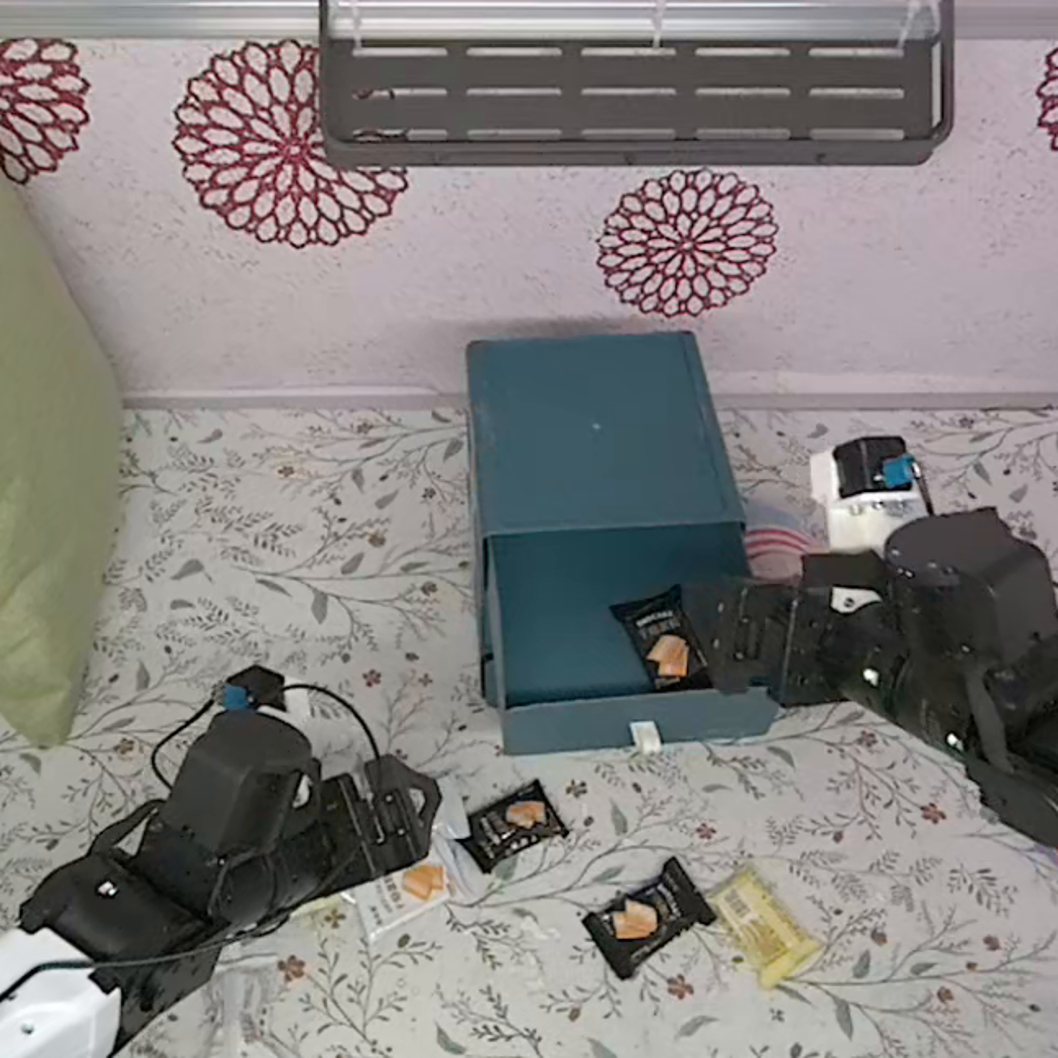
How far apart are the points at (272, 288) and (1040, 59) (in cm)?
70.8
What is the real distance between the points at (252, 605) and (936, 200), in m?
0.724
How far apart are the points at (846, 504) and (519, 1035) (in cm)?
45.1
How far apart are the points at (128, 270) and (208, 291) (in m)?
0.077
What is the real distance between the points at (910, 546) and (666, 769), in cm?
46.8
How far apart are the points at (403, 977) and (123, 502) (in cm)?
53.8
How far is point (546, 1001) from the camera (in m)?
0.868
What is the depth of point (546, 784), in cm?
96.3
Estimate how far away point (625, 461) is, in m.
0.887
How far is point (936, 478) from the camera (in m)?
1.186
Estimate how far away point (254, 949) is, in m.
0.888
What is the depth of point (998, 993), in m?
0.869
